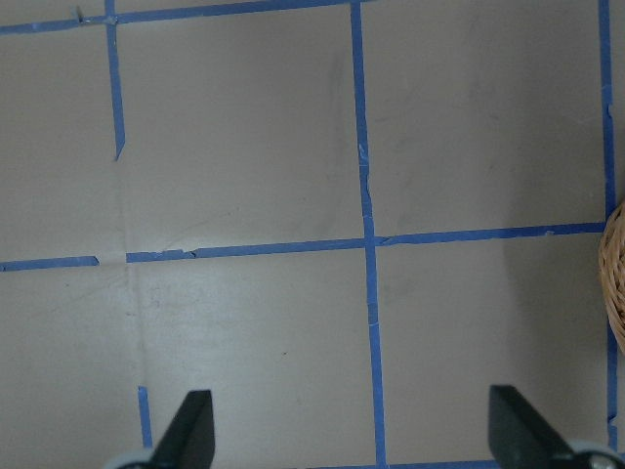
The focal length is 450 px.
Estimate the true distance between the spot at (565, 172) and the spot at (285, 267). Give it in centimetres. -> 29.1
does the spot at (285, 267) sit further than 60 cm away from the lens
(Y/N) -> N
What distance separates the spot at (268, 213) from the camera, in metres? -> 0.454
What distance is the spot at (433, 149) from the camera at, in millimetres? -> 443
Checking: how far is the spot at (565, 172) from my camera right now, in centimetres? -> 44.0
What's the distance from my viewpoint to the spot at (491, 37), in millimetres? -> 433
